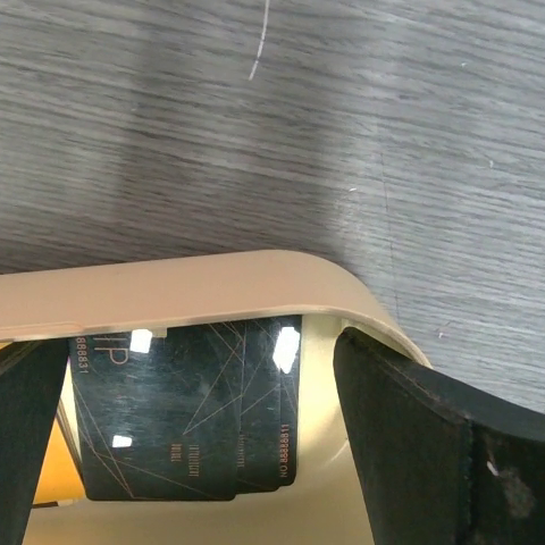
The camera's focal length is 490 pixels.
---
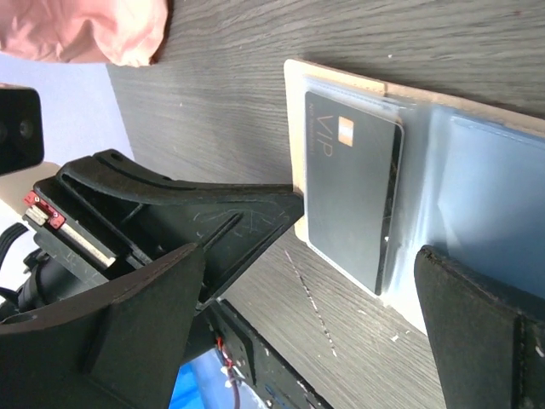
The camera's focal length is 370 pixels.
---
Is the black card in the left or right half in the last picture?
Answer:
right
